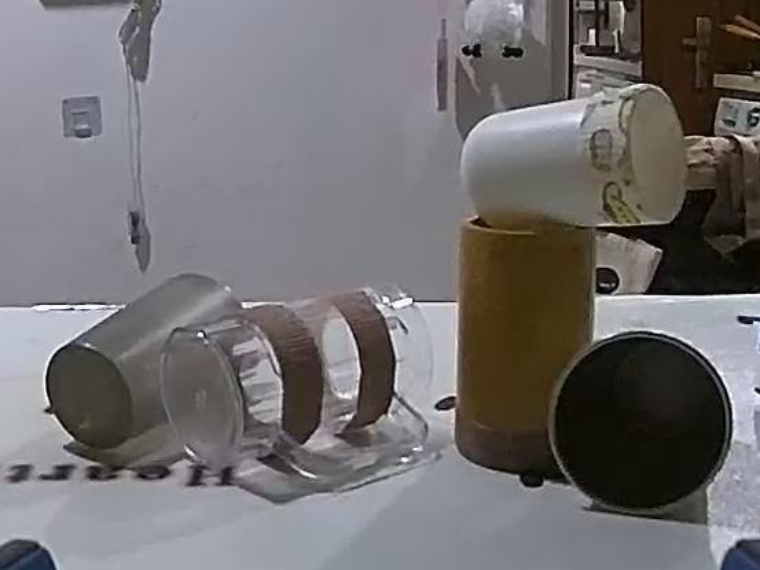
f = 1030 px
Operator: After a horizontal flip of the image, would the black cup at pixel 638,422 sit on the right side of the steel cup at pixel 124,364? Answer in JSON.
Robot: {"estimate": "no"}
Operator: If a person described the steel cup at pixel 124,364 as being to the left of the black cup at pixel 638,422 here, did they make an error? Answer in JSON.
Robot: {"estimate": "no"}
